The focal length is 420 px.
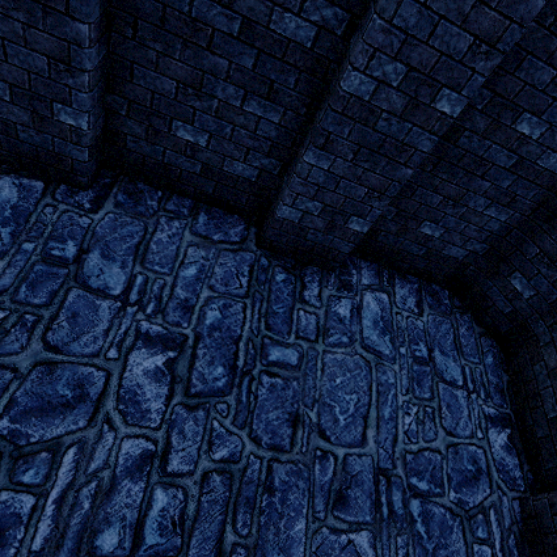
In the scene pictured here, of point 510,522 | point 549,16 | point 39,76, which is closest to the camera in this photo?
point 549,16

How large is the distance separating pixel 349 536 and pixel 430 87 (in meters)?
3.68

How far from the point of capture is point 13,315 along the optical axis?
11.7 ft

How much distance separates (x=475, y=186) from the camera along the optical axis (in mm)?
4239

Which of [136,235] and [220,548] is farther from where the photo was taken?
[136,235]

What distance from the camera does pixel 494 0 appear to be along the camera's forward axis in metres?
2.64

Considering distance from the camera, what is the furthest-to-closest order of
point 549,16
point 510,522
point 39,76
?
point 510,522, point 39,76, point 549,16

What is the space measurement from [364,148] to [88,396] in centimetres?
303

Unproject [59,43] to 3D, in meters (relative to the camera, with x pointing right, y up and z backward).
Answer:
(-1.57, 1.71, -3.33)

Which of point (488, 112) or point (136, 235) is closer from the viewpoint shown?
point (488, 112)

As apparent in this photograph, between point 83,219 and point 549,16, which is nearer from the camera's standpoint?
point 549,16

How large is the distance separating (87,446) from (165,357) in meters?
0.88

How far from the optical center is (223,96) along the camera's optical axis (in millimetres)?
3869

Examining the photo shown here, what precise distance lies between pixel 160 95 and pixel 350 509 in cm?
402

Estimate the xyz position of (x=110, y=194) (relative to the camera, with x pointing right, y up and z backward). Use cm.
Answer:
(-168, 85, -456)

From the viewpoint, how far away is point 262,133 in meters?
4.10

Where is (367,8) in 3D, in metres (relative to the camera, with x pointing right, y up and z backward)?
(0.68, 2.00, -3.09)

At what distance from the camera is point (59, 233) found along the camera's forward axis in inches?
162

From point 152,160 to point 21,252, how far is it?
149cm

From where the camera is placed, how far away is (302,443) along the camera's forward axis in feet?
12.2

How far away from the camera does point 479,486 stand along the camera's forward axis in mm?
4048

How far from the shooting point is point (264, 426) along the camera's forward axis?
370cm

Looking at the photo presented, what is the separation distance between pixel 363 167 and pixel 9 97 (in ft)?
9.81
